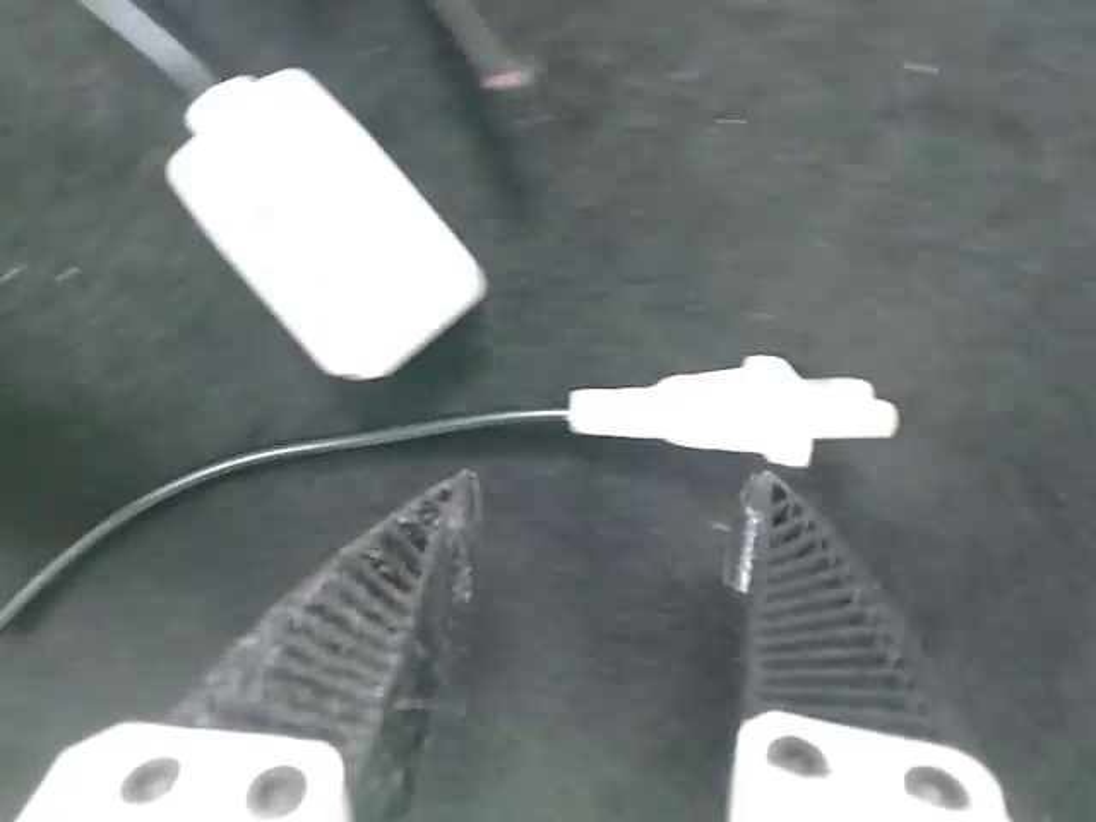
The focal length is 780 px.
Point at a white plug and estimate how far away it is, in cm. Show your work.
Position in the image: (730, 411)
Opposite edges: (626, 387), (896, 429)
Span in pixels = √((896 − 626)² + (429 − 387)²) = 273 px
True span ≈ 5.2 cm
Depth = focal length × true span ÷ span in pixels = 780 × 5.2 ÷ 273 = 14.9 cm
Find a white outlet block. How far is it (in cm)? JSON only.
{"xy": [324, 223], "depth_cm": 13.4}
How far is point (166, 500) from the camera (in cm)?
15.4
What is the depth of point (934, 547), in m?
0.154
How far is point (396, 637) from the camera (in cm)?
9.4
